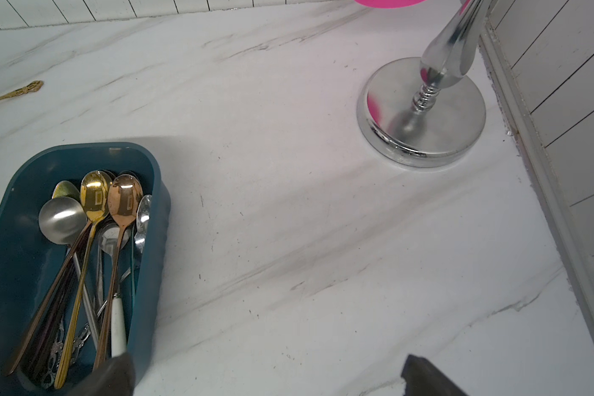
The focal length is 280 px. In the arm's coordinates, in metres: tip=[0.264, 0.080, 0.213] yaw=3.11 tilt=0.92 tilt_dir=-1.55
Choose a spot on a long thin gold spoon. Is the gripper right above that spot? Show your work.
Long thin gold spoon: at (96, 181)
Where the gripper would land: (280, 363)
Offset right in the picture ≈ -0.210 m
Offset up in the picture ≈ 0.172 m
Picture right, in the arm's axes = (cos(yaw), sin(yaw)) = (cos(3.11), sin(3.11)) = (-1.000, 0.032)
Picture up, in the arm's axes = (-sin(yaw), cos(yaw)) = (-0.032, -1.000)
Move = offset right × picture right + offset up × picture up = -0.210 × (-1.000, 0.032) + 0.172 × (-0.032, -1.000) = (0.204, -0.179) m
Goal = tip + move = (0.264, 0.080) + (0.204, -0.179) = (0.468, -0.099) m
Length of the move = √(0.204² + (-0.179)²) = 0.271 m
Lined up (within 0.02 m)? 0.271 ≥ 0.02, so no
